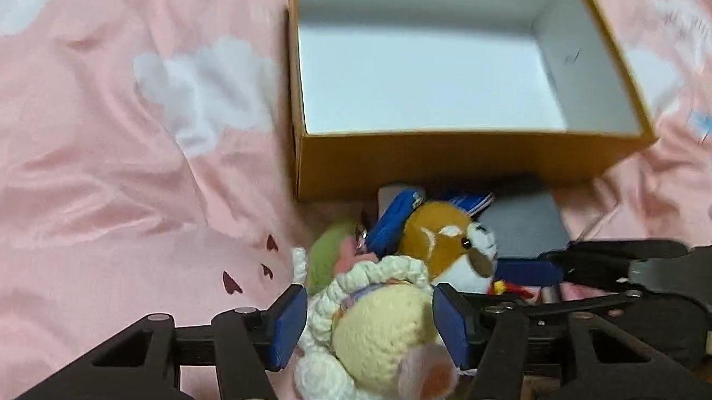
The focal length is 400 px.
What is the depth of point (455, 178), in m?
0.306
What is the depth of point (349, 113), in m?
0.351
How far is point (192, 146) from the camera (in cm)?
29.4
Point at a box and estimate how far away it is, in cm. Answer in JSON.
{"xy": [443, 60], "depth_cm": 39.8}
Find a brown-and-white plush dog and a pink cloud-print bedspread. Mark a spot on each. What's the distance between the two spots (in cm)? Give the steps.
Brown-and-white plush dog: pixel (457, 250), depth: about 20.9 cm
Pink cloud-print bedspread: pixel (117, 164), depth: about 22.8 cm
Gap in the image plane: about 22.3 cm
Depth gap = 22.8 - 20.9 = 1.9 cm
Total distance = sqrt(gap in the image plane^2 + depth gap^2) = sqrt(22.3^2 + 1.9^2) = 22.4 cm
